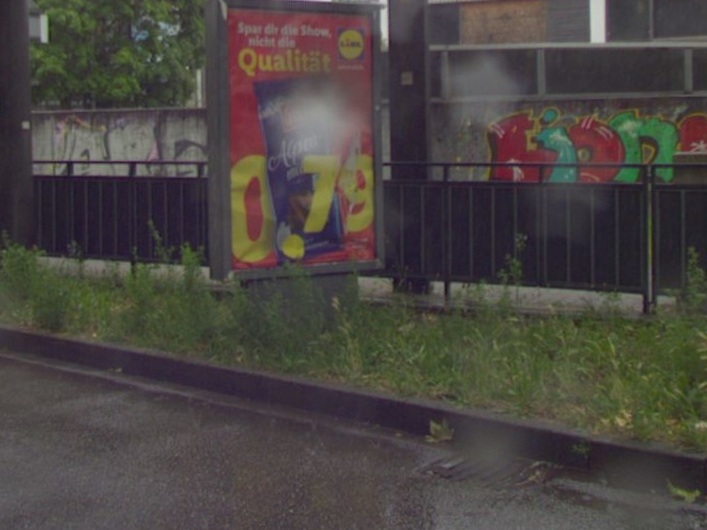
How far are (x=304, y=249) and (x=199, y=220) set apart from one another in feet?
5.42

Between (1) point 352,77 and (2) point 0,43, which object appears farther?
(2) point 0,43

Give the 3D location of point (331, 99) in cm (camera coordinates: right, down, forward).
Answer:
(-15, -112, 744)

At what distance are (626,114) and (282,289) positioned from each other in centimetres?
1095

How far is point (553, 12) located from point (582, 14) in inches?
24.1

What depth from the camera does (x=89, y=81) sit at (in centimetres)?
3148

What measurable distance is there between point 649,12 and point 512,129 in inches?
284

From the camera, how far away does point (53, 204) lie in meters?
9.43

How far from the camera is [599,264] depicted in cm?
762

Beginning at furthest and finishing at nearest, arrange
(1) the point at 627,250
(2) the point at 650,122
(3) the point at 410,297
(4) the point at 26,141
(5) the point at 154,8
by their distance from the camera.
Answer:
(5) the point at 154,8
(4) the point at 26,141
(2) the point at 650,122
(3) the point at 410,297
(1) the point at 627,250

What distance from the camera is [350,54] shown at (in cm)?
750

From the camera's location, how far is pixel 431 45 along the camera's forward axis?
8045mm

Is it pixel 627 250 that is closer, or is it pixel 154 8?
pixel 627 250

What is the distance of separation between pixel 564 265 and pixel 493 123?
10.0 metres

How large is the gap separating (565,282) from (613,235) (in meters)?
0.46

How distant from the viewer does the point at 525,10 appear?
77.6 feet

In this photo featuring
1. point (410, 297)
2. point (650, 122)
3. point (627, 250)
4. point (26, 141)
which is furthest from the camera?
point (26, 141)

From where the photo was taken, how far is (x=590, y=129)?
1705cm

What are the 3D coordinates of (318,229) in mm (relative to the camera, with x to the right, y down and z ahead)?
(-250, -242, 7496)

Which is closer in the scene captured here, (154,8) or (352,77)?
(352,77)

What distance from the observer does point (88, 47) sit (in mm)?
31376

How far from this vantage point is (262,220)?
23.6ft

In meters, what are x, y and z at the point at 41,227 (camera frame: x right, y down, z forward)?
(-2.83, -0.31, 9.54)
